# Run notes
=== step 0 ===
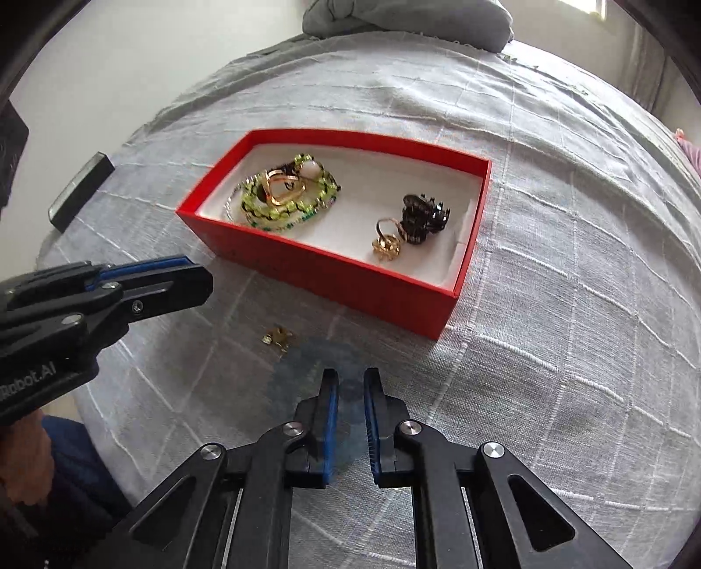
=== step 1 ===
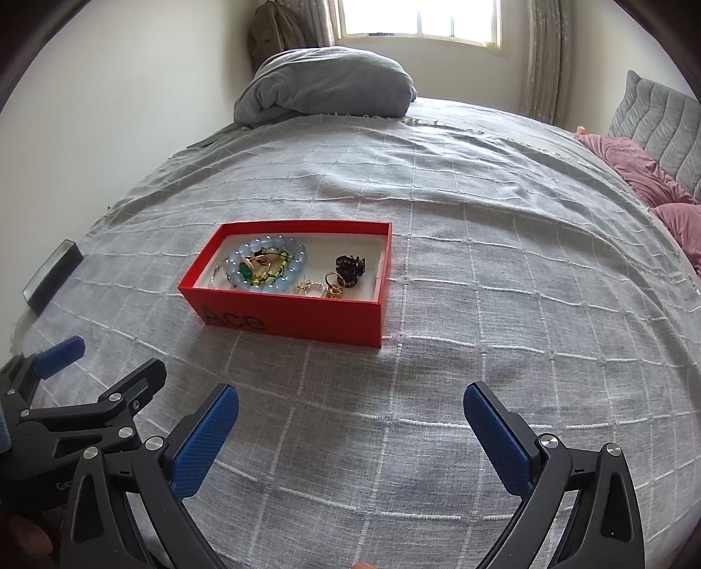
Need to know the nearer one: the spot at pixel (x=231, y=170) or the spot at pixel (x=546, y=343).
spot at pixel (x=546, y=343)

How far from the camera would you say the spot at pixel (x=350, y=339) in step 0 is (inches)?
6.0

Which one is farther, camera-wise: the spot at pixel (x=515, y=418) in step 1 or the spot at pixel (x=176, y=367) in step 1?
spot at pixel (x=176, y=367) in step 1

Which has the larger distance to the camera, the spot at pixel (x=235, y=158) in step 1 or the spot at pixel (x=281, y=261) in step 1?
spot at pixel (x=235, y=158) in step 1

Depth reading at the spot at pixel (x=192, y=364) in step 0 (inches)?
6.4

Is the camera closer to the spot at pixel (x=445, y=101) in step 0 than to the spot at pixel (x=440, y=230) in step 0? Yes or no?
No.

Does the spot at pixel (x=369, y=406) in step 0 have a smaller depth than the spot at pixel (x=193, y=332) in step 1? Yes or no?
Yes.

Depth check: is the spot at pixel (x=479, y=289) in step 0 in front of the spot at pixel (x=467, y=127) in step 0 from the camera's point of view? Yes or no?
Yes.

